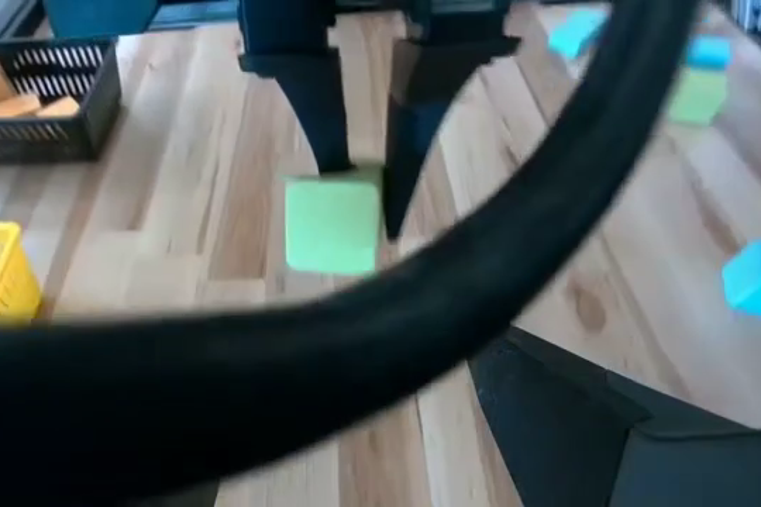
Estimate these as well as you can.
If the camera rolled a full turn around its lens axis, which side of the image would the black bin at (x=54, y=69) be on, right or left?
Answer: left
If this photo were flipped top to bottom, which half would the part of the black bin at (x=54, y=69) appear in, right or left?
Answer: left
